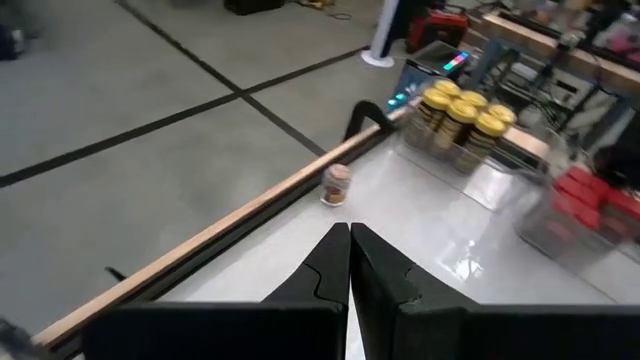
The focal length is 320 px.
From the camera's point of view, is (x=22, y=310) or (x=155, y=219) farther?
(x=155, y=219)

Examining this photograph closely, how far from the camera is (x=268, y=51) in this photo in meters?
2.728

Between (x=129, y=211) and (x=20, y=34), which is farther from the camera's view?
(x=20, y=34)

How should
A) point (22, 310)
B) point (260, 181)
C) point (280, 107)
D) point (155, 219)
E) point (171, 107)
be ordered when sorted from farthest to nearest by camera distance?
point (280, 107) > point (171, 107) > point (260, 181) > point (155, 219) > point (22, 310)

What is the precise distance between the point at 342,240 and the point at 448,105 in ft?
1.803

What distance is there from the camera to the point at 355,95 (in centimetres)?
245.8

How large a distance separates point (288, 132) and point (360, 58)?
1366mm

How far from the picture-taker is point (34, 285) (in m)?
1.137

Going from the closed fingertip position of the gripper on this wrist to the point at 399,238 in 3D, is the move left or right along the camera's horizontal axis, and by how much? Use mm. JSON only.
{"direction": "right", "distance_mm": 106}

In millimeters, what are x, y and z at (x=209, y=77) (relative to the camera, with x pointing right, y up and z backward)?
(-793, 741, -2274)

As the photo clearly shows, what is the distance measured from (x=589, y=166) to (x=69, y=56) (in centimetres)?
279.2

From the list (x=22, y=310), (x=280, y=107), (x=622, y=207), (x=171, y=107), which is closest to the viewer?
(x=622, y=207)

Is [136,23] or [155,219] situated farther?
[136,23]

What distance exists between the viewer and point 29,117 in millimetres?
1694

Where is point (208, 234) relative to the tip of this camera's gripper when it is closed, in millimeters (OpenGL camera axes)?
(-157, -48, -310)

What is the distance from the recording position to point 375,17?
12.400ft

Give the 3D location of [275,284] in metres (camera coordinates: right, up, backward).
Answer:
(-0.058, -0.127, -0.403)

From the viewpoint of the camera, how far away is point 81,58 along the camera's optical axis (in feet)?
7.067

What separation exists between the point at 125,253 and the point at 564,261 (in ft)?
4.615

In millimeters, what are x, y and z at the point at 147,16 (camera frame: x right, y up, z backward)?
(-1504, 1431, -2762)

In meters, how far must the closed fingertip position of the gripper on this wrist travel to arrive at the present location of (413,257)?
0.388

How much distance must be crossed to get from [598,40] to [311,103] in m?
1.564

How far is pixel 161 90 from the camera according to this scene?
206.7 centimetres

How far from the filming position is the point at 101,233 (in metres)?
1.318

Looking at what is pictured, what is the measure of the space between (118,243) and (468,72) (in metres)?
2.024

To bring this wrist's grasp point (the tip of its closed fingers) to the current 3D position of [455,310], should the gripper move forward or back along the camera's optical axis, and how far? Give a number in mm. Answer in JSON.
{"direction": "back", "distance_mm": 68}

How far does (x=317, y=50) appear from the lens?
2.902m
